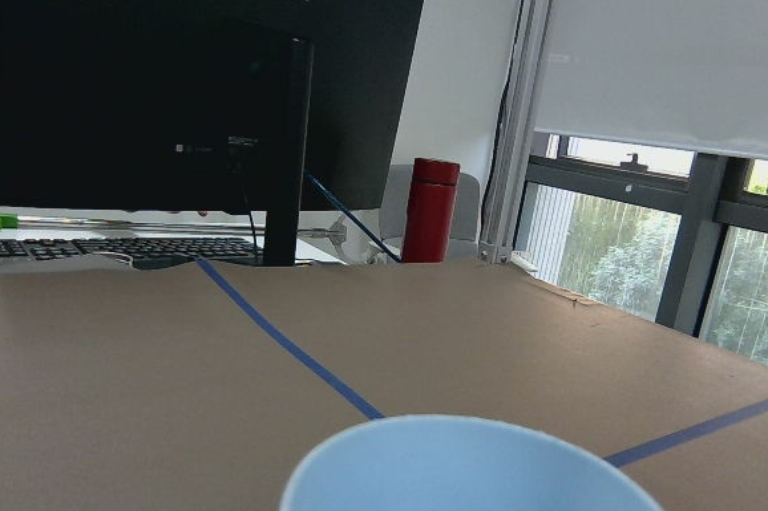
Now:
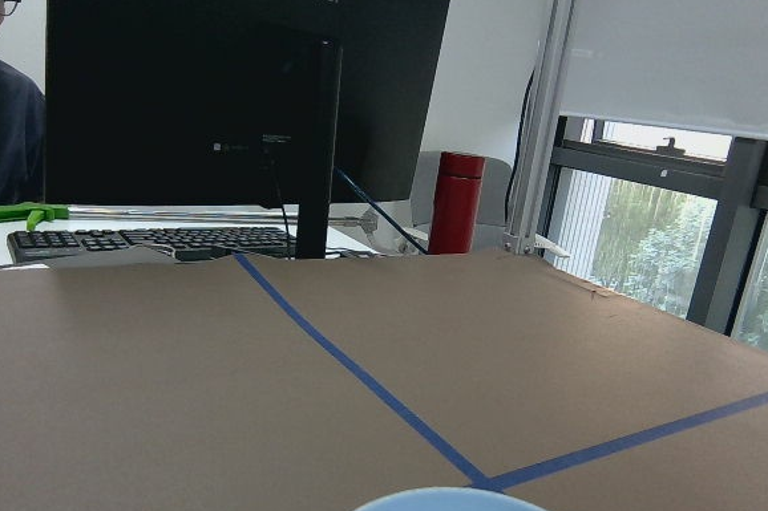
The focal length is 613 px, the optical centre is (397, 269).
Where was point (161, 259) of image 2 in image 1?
[116, 266]
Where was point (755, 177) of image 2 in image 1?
[717, 192]
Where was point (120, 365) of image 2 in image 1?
[65, 378]
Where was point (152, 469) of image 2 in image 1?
[99, 496]
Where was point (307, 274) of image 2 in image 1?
[276, 281]
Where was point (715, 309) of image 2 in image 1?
[681, 322]
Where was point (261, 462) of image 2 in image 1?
[228, 486]
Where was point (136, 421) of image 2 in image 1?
[82, 441]
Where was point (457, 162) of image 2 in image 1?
[432, 169]
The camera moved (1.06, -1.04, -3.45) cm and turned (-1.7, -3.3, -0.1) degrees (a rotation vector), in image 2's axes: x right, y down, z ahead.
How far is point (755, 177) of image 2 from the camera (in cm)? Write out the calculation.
In image 1: (717, 192)
Lens distortion: small
Without the rotation = (717, 192) rotated by (1.7, 3.3, 0.1) degrees = (765, 171)
Parallax in x = 765 - 755 = 10 px
Pixels from centre = 765 - 397 = 368 px
Depth = (focal length · move right - pixels from centre · move ahead) / parallax = (613 · 1.06 - 368 · (-3.45)) / 10 = (649.78 - (-1269.6)) / 10 = 1919.38 / 10 = 191.9 cm
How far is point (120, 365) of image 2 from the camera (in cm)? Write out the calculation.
In image 1: (65, 378)
Lens distortion: small
Without the rotation = (65, 378) rotated by (1.7, 3.3, 0.1) degrees = (111, 356)
Parallax in x = 111 - 120 = -9 px, too small to triangulate
Estimated depth ≈ 38.7 cm
